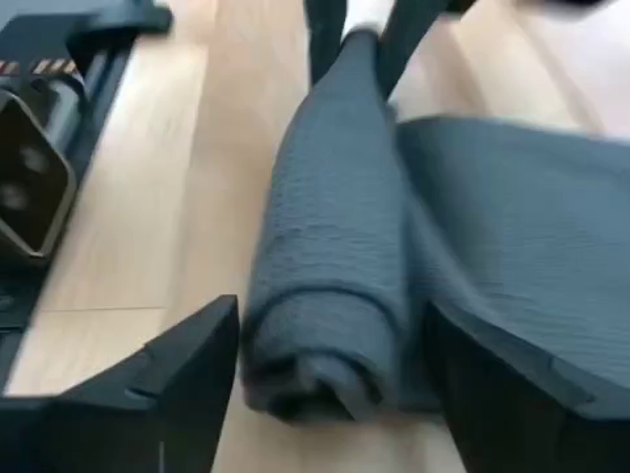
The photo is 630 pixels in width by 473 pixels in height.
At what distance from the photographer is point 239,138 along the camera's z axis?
7.64 inches

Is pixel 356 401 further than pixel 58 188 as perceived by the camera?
No

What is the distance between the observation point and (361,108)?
142mm

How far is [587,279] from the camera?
145 mm

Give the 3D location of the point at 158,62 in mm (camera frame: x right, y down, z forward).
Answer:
(-87, -96, 232)

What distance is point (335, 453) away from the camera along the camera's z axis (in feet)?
0.39

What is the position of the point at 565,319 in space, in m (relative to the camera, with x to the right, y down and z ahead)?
(0.078, 0.026, 0.136)

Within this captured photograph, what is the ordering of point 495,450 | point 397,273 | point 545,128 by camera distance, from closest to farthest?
point 495,450
point 397,273
point 545,128

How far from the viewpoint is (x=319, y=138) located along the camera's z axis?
0.13m

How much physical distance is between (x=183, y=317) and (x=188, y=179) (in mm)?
64

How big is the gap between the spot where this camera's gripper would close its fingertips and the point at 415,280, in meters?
0.03

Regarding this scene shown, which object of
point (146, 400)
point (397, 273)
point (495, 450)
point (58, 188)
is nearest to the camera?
point (146, 400)

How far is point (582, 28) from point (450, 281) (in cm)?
21.4

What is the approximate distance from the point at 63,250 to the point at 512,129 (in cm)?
19.0

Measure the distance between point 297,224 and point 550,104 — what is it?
16.4cm

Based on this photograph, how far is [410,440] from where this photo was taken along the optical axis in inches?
4.73

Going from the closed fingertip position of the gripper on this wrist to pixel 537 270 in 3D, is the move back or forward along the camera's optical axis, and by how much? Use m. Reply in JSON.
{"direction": "forward", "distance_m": 0.037}

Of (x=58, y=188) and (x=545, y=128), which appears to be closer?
(x=58, y=188)

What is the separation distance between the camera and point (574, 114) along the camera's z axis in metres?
0.20

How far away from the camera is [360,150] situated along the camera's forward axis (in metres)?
0.13

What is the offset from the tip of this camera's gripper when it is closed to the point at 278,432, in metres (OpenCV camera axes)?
(-0.016, 0.037, 0.011)

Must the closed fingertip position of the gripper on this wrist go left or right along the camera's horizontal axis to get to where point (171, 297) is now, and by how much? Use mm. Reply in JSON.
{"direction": "left", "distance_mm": 56}

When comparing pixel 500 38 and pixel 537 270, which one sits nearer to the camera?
pixel 537 270

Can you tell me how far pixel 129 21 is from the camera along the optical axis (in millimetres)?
243

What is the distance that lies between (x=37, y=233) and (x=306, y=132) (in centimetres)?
10.0

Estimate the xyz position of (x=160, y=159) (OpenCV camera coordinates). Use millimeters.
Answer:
(-68, -34, 186)

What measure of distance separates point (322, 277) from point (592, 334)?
93mm
